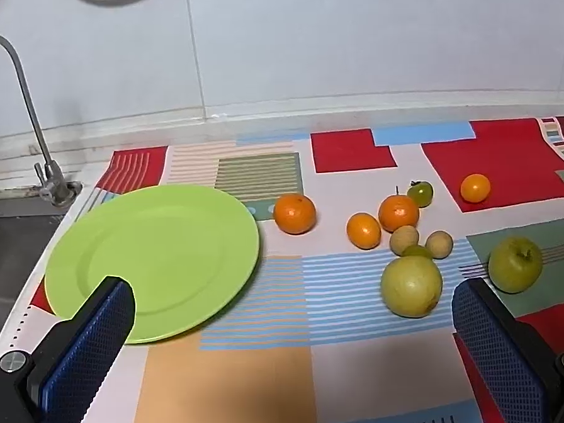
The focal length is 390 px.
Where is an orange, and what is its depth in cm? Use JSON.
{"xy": [295, 213], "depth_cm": 37.0}
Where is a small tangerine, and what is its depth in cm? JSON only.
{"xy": [476, 188], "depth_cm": 39.4}
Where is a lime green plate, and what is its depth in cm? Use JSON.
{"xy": [153, 262], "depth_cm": 35.0}
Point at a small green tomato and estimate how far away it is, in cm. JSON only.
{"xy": [421, 191], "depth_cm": 39.9}
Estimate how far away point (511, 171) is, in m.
0.452
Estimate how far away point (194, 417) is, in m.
0.220
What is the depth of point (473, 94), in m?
0.544
